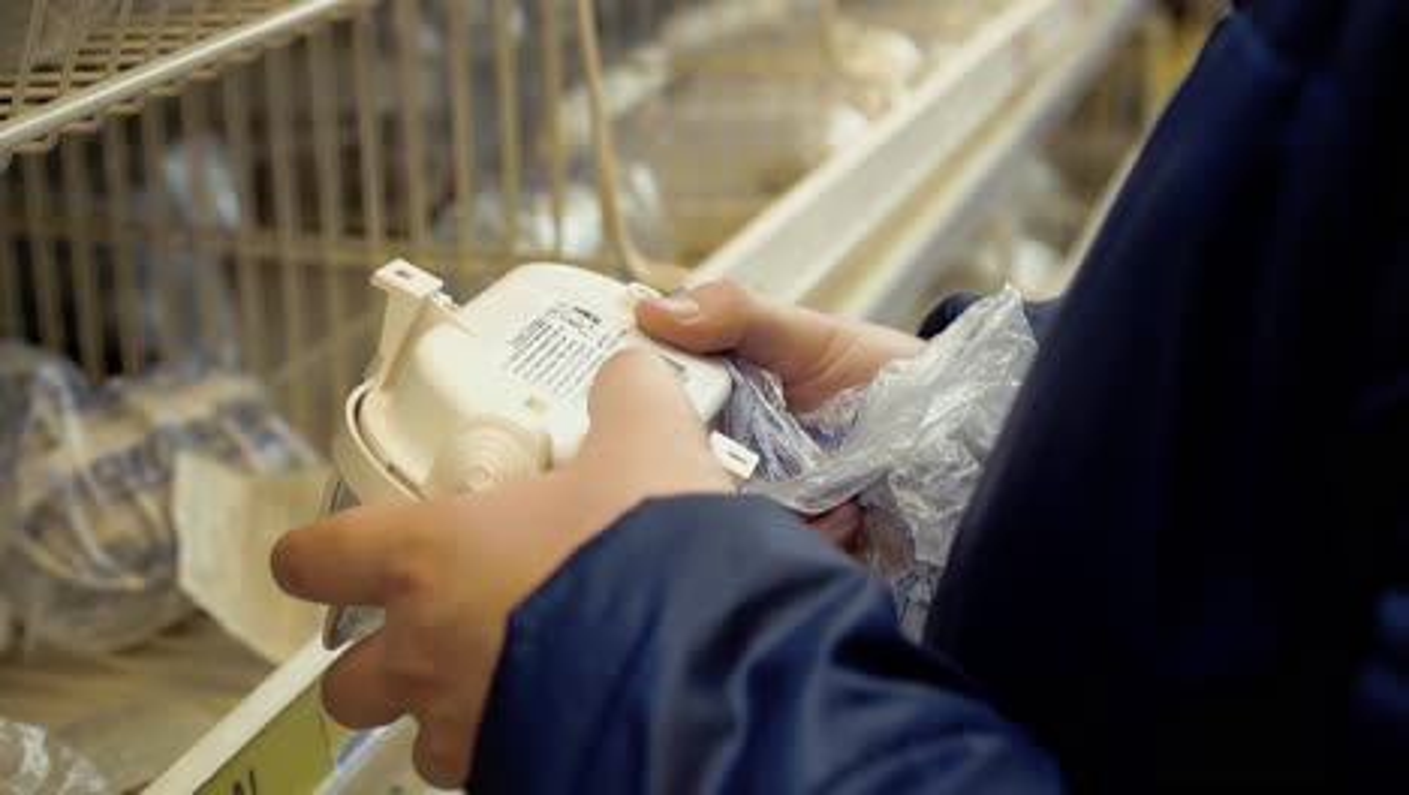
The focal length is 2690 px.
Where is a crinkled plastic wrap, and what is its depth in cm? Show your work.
Location: (895, 444)
Endpoints: (796, 510), (1034, 341)
Span in the image = sqrt((1034 - 796)^2 + (510 - 341)^2) = 292 px
Real span ≈ 11.2 cm
Distance from the camera = focal length * real span / span in the image = 2690 * 11.2 / 292 = 103.2 cm
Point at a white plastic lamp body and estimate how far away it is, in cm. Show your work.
Location: (492, 389)
Endpoints: (335, 462), (651, 293)
Span in the image = sqrt((651 - 335)^2 + (462 - 293)^2) = 358 px
Real span ≈ 12.8 cm
Distance from the camera = focal length * real span / span in the image = 2690 * 12.8 / 358 = 96.2 cm
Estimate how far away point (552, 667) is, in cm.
84.8
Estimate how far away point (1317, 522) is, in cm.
82.2
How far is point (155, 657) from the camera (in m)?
1.309
